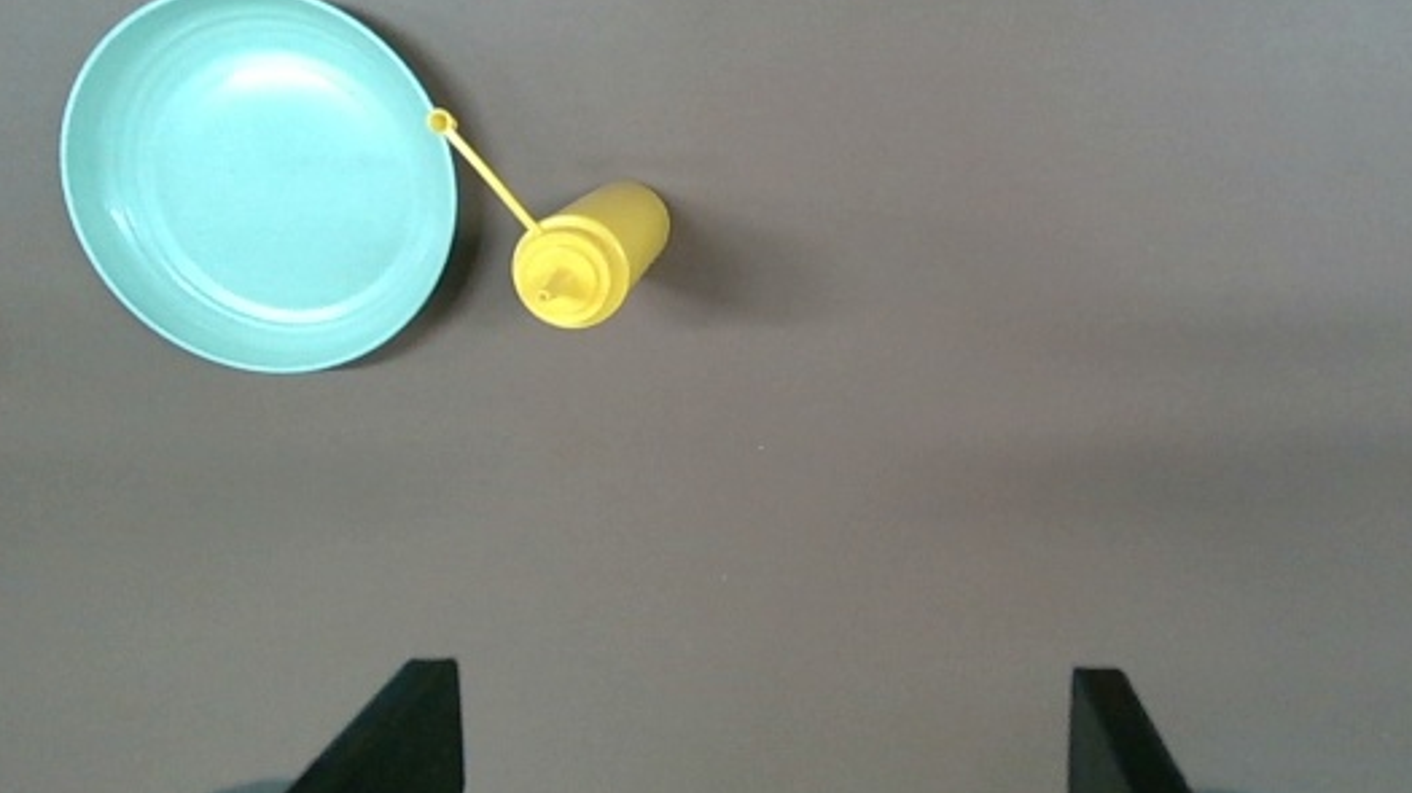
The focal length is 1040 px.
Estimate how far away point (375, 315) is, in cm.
55.3
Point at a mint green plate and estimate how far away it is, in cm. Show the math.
Location: (254, 170)
Edges: (63, 178), (453, 178)
Apparent span = 453 - 63 = 390 px
Actual span ≈ 19.7 cm
Distance = focal length * actual span / apparent span = 1040 * 19.7 / 390 = 52.5 cm
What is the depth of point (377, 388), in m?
0.579
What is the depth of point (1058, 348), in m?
0.583
